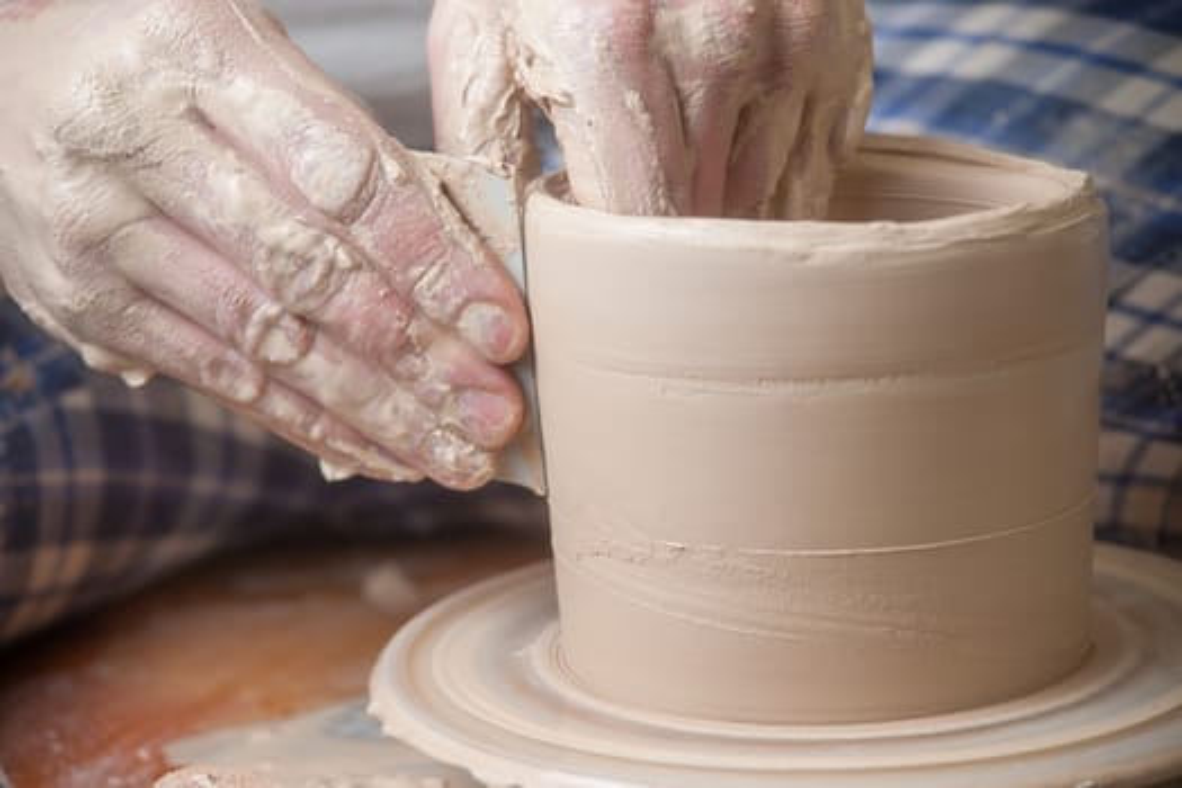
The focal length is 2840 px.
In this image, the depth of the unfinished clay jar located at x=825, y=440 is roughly 68.2 cm.
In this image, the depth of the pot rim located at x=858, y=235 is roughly 67.0 cm.
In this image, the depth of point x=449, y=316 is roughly 74.7 cm.
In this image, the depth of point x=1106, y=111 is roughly 98.7 cm.
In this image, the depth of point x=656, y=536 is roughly 70.6 cm.
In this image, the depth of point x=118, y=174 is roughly 76.5 cm.
